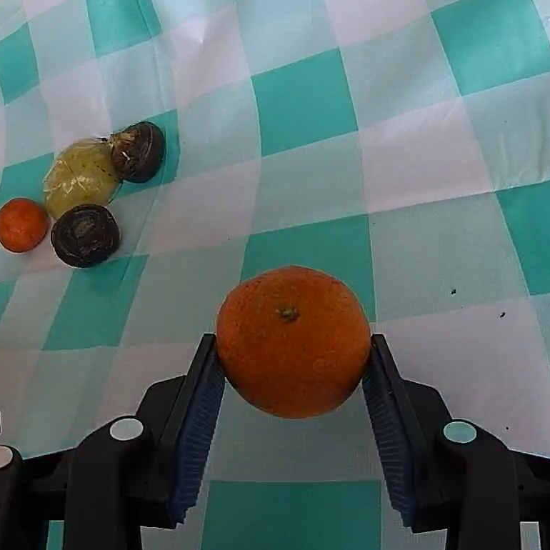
Question: If the dark brown fruit at column 85, row 234 started tipping sideways toward the orange at column 291, row 331, which side of the dark brown fruit at column 85, row 234, left or right as the camera sees it, would need a brace?
Answer: Right

Question: At a constant speed, which of the dark brown fruit at column 85, row 234 or the orange at column 291, row 331 would the camera reach later if heading straight for it?
Answer: The dark brown fruit

Question: Is pulling the plastic-wrapped green fruit at column 81, row 176 to the right in the photo a way to move it away from the orange at column 291, row 331?
Answer: No

Question: If the lens is focused on the orange at column 291, row 331, should I tell the photographer to turn the focus farther or nearer to sharpen the plastic-wrapped green fruit at column 81, row 176?
Answer: Farther

